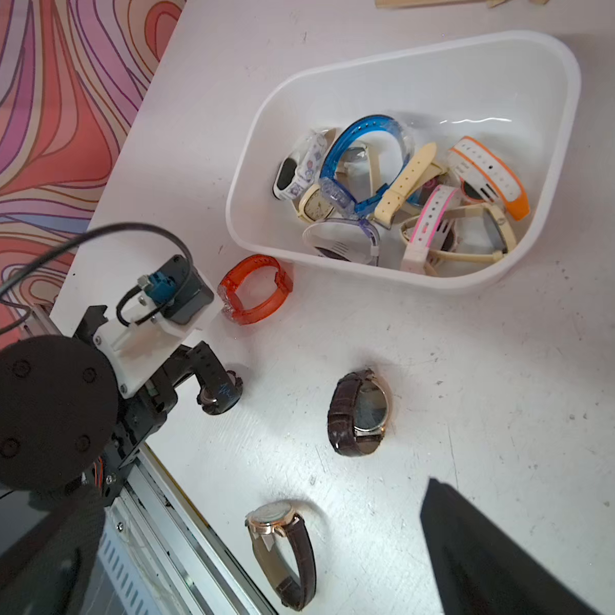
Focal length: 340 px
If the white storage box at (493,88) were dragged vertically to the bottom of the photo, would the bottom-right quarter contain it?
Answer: yes
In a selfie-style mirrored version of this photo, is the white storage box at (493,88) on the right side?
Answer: no
